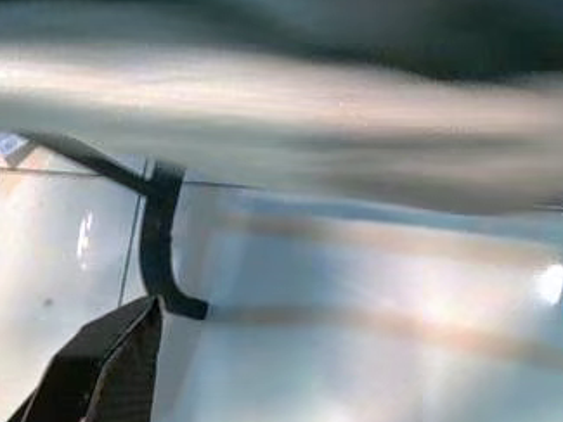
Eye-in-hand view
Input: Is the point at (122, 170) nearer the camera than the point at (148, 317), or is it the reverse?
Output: point at (148, 317)
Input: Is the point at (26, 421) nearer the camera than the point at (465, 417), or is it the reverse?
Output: point at (26, 421)
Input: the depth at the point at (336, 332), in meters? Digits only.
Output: 0.690
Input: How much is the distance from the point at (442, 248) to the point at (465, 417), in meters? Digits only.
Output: 0.160
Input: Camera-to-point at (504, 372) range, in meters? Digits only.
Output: 0.631
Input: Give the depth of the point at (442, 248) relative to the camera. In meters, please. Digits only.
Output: 0.671
